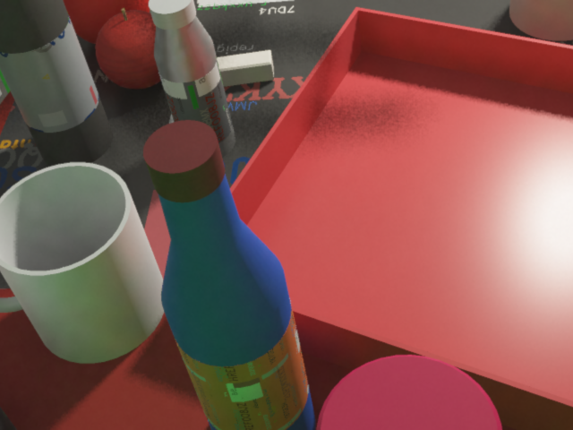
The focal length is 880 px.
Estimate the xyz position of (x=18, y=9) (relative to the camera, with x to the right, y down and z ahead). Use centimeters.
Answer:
(-17.9, -13.7, 58.1)

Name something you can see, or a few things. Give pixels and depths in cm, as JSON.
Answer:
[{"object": "block", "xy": [246, 68], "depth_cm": 71.5}, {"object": "bottle", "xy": [190, 69], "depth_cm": 60.6}, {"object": "mug", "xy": [62, 234], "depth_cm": 59.1}]

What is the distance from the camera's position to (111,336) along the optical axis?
1.794 ft

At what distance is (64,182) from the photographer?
561 mm

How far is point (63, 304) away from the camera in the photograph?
0.514 metres

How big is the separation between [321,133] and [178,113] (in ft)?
0.366

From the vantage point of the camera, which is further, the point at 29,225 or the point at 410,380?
the point at 29,225

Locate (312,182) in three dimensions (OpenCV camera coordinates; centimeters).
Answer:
(1.9, -2.4, 64.0)

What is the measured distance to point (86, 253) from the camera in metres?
0.613

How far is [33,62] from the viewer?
60.9cm

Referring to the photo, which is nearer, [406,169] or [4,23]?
[4,23]

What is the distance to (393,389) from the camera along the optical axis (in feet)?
1.208

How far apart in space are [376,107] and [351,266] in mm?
158

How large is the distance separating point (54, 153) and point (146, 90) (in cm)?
10.6

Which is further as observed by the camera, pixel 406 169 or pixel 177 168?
pixel 406 169

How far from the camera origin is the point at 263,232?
24.16 inches

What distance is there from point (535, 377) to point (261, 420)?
169 mm

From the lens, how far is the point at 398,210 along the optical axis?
61.1 centimetres
